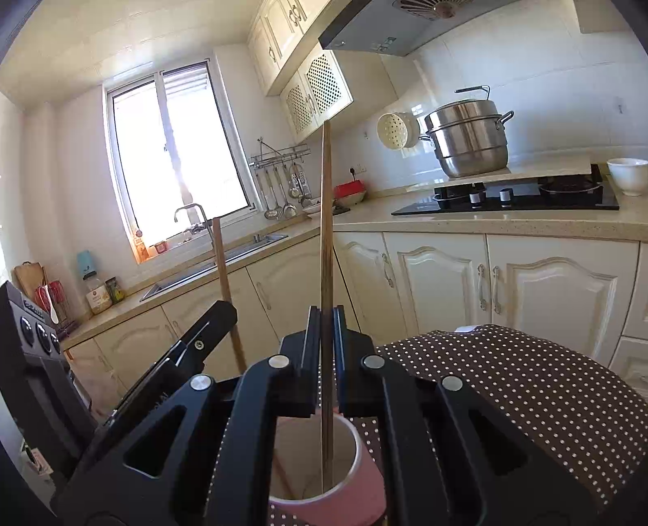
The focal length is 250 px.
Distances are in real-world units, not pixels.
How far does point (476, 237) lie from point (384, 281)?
1.655 ft

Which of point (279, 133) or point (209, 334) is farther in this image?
point (279, 133)

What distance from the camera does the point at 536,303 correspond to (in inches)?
17.37

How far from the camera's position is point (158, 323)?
0.903 m

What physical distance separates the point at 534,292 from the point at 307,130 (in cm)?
154.7

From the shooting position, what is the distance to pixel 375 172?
1620 millimetres

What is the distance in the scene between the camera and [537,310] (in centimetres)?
44.2

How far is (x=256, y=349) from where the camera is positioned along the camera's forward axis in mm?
1130

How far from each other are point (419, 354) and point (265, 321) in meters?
0.919

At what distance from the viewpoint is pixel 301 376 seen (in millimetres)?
76

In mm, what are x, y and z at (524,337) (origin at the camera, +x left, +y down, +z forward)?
(-280, 109, 256)

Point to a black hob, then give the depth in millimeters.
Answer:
[513, 193], 507 millimeters

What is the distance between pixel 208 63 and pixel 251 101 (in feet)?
1.880

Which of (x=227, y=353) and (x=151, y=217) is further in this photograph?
(x=151, y=217)

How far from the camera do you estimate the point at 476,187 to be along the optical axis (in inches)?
26.15

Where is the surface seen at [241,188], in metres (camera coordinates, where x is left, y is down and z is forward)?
(0.589, -0.527, 1.669)

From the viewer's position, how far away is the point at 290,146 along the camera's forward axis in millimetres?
1679
